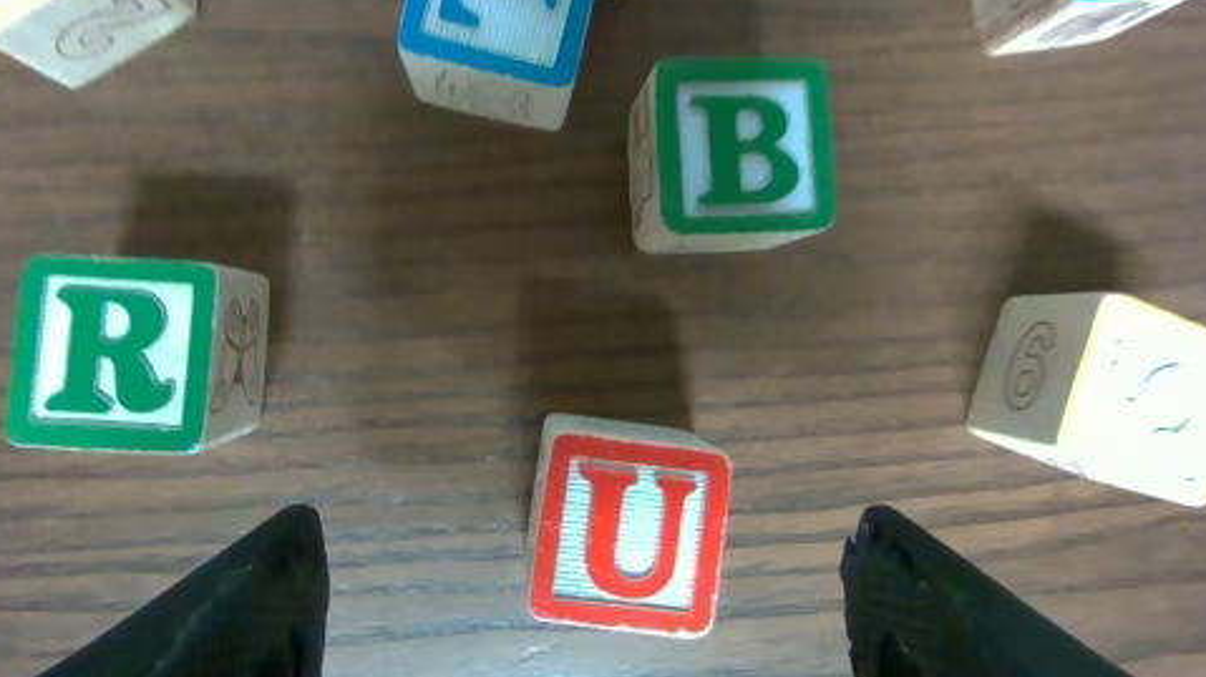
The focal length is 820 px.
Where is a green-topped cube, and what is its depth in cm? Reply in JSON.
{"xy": [139, 330], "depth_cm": 12.6}
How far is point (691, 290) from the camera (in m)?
0.165
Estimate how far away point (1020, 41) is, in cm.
16.7
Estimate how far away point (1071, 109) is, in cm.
17.5
